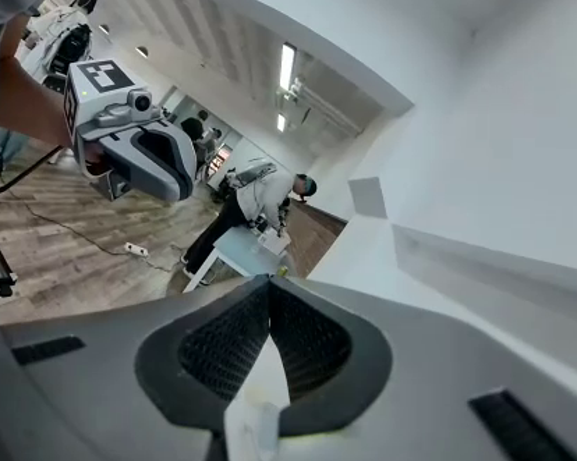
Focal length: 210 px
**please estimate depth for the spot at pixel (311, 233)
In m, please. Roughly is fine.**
2.60

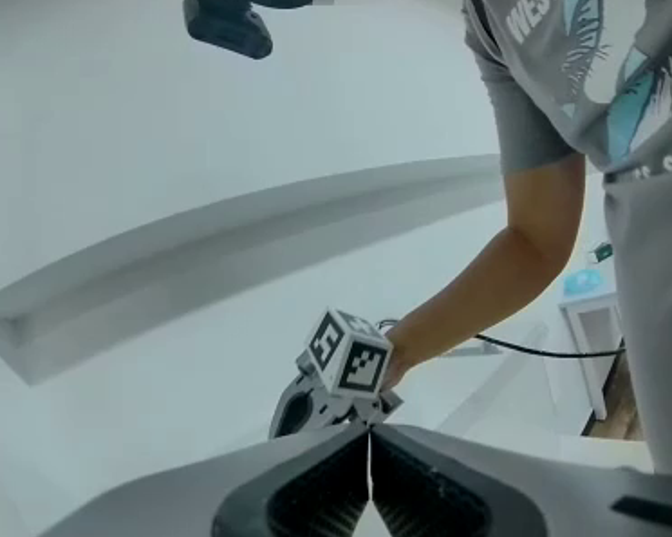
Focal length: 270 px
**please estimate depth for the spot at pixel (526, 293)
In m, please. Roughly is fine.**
0.28

